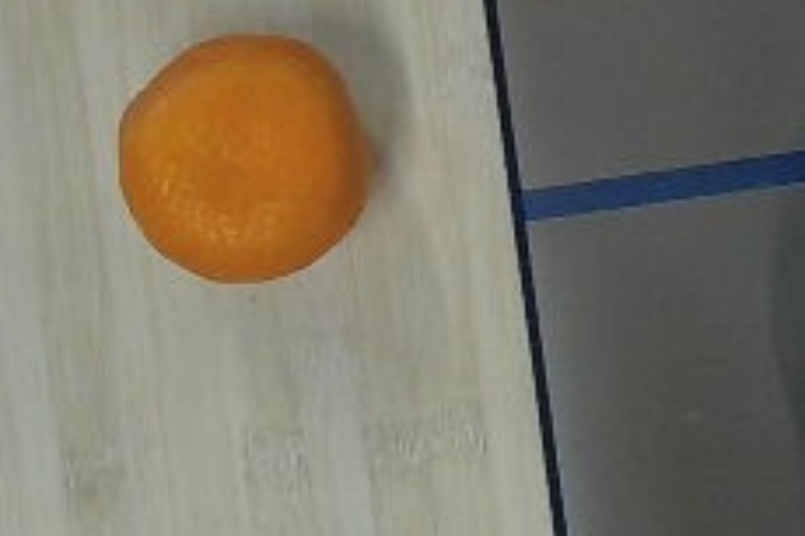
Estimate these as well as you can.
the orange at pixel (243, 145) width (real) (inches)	2.7
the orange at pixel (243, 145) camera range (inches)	17.6
